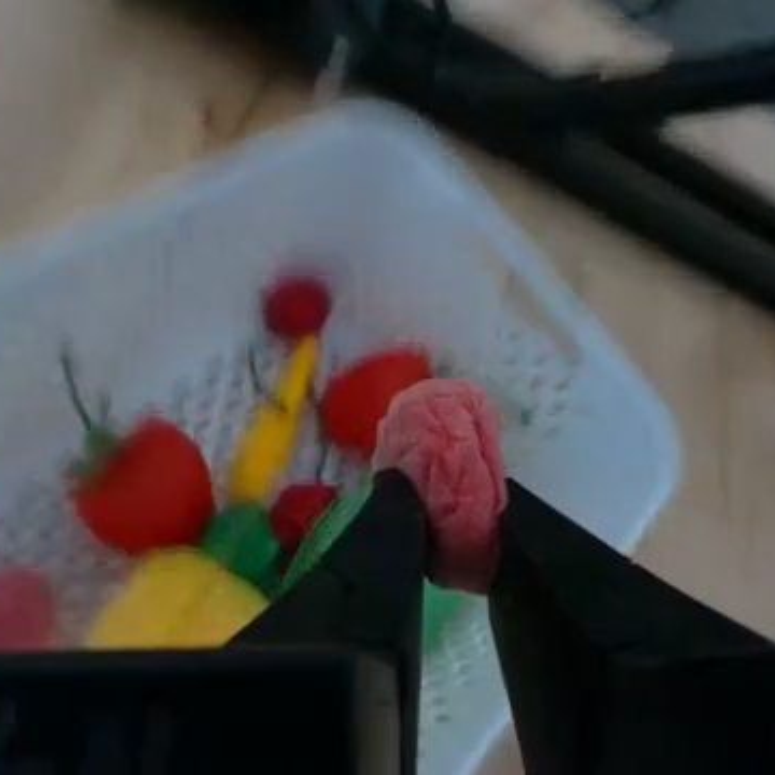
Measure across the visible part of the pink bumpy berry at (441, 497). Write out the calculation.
Actual span ≈ 3.1 cm
Opposite edges: (429, 379), (451, 587)
Apparent span = √((451 − 429)² + (587 − 379)²) = 209 px
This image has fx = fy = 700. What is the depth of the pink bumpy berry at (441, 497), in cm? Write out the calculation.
Distance from the camera = focal length × actual span / apparent span = 700 × 3.1 / 209 = 10.4 cm
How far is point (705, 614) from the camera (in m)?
0.07
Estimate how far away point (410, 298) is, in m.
0.33
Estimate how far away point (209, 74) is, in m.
0.34
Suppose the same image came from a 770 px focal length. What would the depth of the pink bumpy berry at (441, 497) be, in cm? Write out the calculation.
Distance from the camera = focal length × actual span / apparent span = 770 × 3.1 / 209 = 11.4 cm
